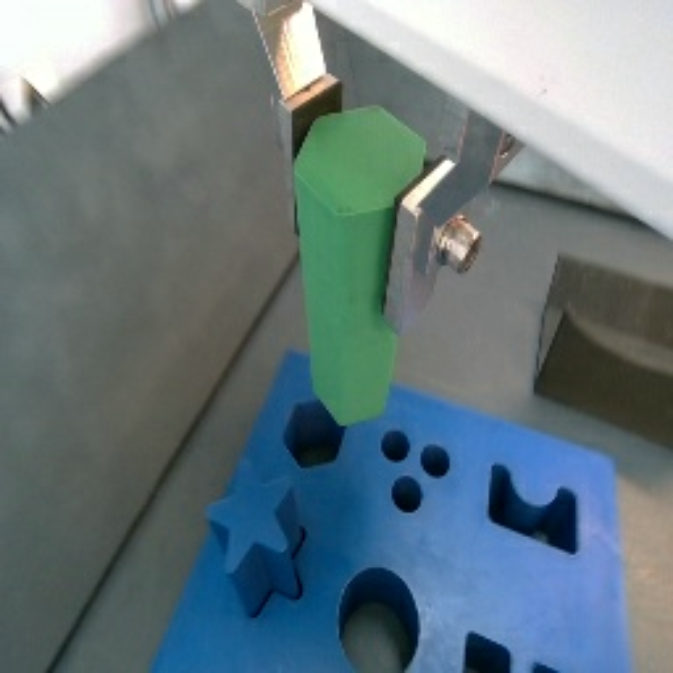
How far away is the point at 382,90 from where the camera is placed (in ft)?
1.786

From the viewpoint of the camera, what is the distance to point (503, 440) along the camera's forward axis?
10.66 inches

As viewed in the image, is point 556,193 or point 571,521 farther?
point 556,193

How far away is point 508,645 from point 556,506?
0.084m

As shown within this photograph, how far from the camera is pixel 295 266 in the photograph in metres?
0.445

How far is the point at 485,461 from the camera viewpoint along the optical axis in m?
0.264

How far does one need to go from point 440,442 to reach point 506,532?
0.056m

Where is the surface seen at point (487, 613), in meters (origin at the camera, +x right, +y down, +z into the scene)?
(0.085, 0.110, 0.218)

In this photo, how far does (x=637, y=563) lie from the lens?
275 mm

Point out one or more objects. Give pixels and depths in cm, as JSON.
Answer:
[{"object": "board", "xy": [264, 605], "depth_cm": 22.5}]

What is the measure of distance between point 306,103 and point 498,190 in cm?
43.4

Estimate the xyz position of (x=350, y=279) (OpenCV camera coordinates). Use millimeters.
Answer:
(7, -14, 132)

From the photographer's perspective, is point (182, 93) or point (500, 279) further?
point (500, 279)

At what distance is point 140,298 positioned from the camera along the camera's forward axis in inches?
12.89

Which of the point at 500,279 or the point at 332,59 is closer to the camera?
the point at 500,279

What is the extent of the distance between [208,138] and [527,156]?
1.190 feet

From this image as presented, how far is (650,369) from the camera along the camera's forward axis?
28.8cm

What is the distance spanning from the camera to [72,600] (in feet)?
0.878
